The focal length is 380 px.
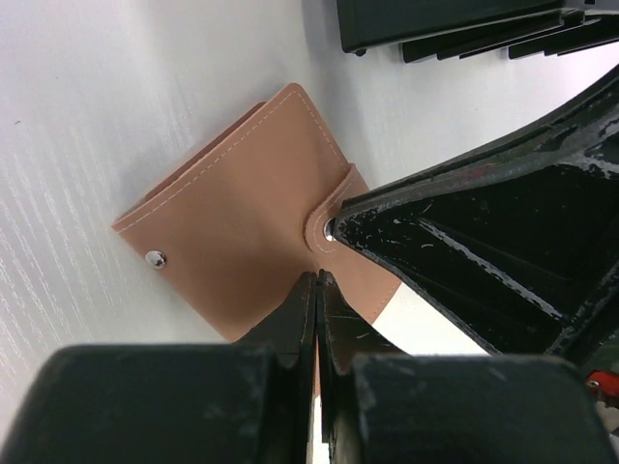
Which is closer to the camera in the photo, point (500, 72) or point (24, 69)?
point (24, 69)

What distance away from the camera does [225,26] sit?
0.437 feet

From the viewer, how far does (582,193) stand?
0.294 ft

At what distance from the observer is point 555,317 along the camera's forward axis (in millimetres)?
99

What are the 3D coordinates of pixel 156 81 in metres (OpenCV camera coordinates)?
(-0.052, -0.050, 0.123)

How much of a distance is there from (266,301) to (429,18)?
0.116 m

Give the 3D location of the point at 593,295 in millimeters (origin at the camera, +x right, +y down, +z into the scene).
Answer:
(67, 15, 89)

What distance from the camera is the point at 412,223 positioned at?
122mm

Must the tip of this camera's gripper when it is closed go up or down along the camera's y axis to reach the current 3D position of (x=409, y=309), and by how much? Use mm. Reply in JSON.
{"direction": "down", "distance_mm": 23}

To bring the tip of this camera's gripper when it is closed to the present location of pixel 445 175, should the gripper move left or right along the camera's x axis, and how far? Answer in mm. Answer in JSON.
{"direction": "right", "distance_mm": 39}

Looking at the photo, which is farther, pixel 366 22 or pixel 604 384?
pixel 366 22

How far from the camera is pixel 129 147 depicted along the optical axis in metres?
0.122

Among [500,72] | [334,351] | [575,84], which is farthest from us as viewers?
[575,84]

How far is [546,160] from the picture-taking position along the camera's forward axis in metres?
0.088

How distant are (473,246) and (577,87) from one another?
0.822ft

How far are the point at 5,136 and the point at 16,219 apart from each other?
0.023 metres

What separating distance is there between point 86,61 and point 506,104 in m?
0.225

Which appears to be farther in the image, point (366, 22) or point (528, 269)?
point (366, 22)

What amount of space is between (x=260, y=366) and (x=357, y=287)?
14.3 centimetres

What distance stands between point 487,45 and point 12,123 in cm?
16.4

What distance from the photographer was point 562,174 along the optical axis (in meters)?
0.090

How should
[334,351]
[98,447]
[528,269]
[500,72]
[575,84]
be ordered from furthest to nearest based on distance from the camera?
[575,84] > [500,72] > [528,269] > [334,351] > [98,447]

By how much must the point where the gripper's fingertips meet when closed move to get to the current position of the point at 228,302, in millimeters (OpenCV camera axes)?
(-33, 7, -6)

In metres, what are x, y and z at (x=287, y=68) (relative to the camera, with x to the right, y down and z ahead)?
(-0.011, -0.065, 0.149)

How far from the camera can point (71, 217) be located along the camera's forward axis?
0.379ft

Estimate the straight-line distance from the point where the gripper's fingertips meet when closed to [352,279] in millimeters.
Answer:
29

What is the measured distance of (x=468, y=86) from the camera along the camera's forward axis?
210 mm
